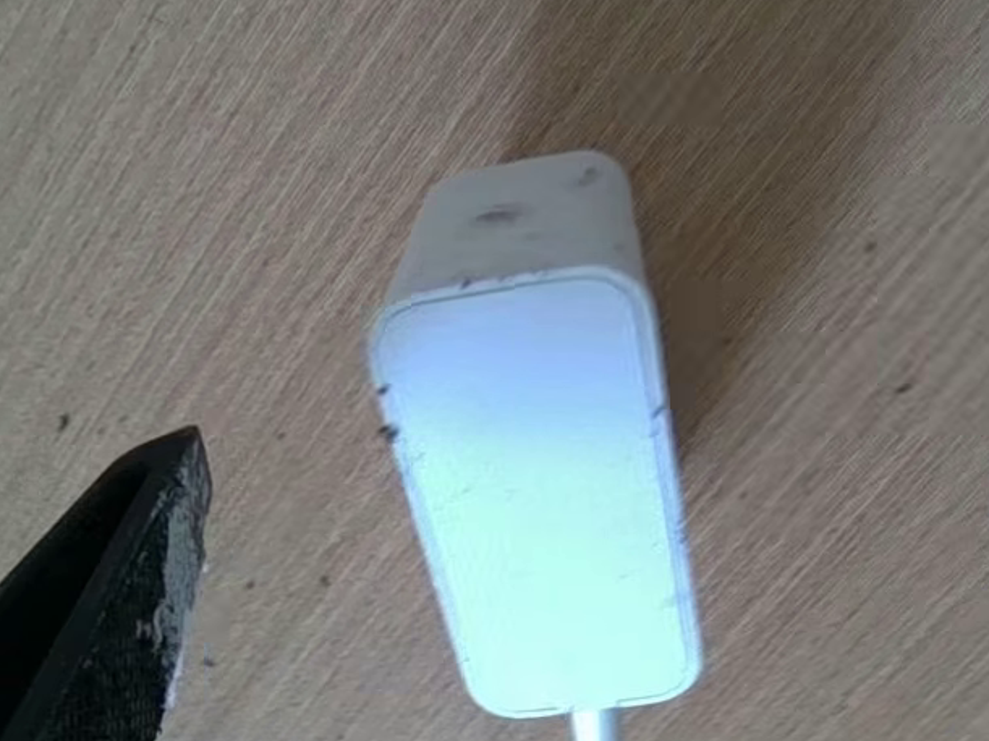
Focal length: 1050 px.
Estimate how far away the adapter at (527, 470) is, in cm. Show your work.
Physical size ≈ 2.9 cm
Edges: (406, 496), (673, 440)
Apparent size = sqrt((673 - 406)^2 + (496 - 440)^2) = 273 px
Distance from the camera = focal length * physical size / apparent size = 1050 * 2.9 / 273 = 11.2 cm
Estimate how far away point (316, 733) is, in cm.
19.7
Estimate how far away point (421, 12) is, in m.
0.153
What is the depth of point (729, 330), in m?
0.162
